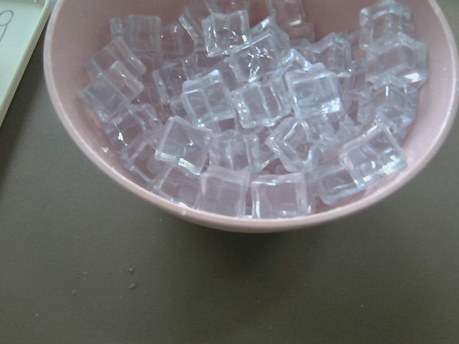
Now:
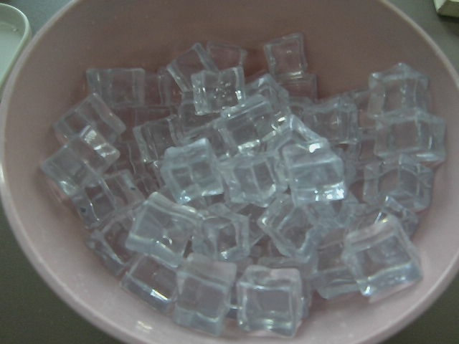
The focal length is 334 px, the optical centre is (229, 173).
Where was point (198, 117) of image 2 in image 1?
[209, 59]
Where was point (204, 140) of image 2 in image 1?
[216, 71]
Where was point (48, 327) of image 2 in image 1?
[77, 246]
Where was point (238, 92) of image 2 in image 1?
[244, 36]
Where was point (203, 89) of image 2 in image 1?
[213, 32]
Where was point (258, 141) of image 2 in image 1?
[264, 74]
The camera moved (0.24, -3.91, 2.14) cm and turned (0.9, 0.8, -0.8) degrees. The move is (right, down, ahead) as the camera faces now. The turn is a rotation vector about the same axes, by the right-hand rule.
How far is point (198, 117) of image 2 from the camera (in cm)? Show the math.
Match in image 1: (209, 59)
Lens distortion: small
With the camera's turn undone = (209, 59) rotated by (-0.9, -0.8, 0.8) degrees = (206, 64)
Parallax in y = 64 − 117 = -53 px
Pixels from centre = 64 − 173 = -109 px
Depth = (focal length × move down − pixels from centre × move ahead) ÷ parallax = (334 × (-3.91) − (-109) × 2.14) ÷ (-53) = (-1305.94 − (-233.26)) ÷ (-53) = -1072.68 ÷ (-53) = 20.2 cm
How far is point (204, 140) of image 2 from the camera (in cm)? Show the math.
Match in image 1: (216, 71)
Lens distortion: small
With the camera's turn undone = (216, 71) rotated by (-0.9, -0.8, 0.8) degrees = (213, 76)
Parallax in y = 76 − 140 = -64 px
Pixels from centre = 76 − 173 = -97 px
Depth = (focal length × move down − pixels from centre × move ahead) ÷ parallax = (334 × (-3.91) − (-97) × 2.14) ÷ (-64) = (-1305.94 − (-207.58)) ÷ (-64) = -1098.36 ÷ (-64) = 17.2 cm
